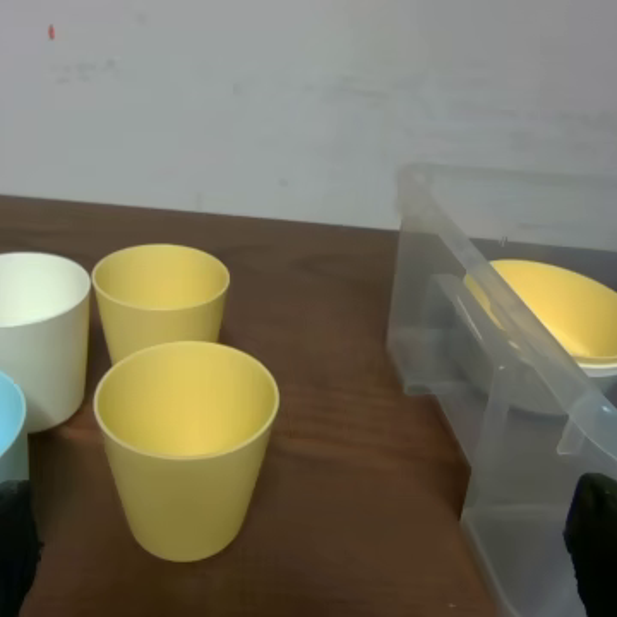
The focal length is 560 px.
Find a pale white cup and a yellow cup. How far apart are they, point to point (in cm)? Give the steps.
Pale white cup: at (11, 299), depth ≈ 32.5 cm
Yellow cup: at (187, 396), depth ≈ 27.2 cm
Gap in the image plane ≈ 12.4 cm
Depth gap = 32.5 − 27.2 = 5.3 cm
Straight-line distance = √(gap in the image plane² + depth gap²) = √(12.4² + 5.3²) = 13.5 cm
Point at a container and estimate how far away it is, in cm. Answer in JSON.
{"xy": [545, 429], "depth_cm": 21.0}
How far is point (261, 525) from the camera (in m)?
0.284
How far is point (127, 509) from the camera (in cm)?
24.7
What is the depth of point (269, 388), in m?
0.244
